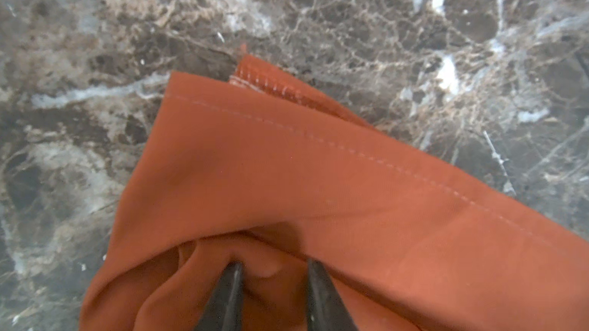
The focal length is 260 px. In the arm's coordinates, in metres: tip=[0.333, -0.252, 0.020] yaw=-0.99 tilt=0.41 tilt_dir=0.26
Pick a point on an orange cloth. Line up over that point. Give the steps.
Orange cloth: pixel (307, 181)
Going straight down, the gripper lands at: (273, 277)
Offset right in the picture ~ 0.013 m
Offset up in the picture ~ 0.034 m
Picture right, in the arm's axes = (cos(yaw), sin(yaw)) = (cos(-0.99), sin(-0.99)) = (0.549, -0.836)
Picture up, in the arm's axes = (-sin(yaw), cos(yaw)) = (0.836, 0.549)
Move = offset right * picture right + offset up * picture up = 0.013 * (0.549, -0.836) + 0.034 * (0.836, 0.549) = (0.036, 0.008) m
New position = tip + move = (0.333, -0.252) + (0.036, 0.008) = (0.369, -0.244) m
Distance to move = sqrt(0.036**2 + 0.008**2) = 0.037 m
Lined up before the move (within 0.02 m)? 0.037 >= 0.02, so no
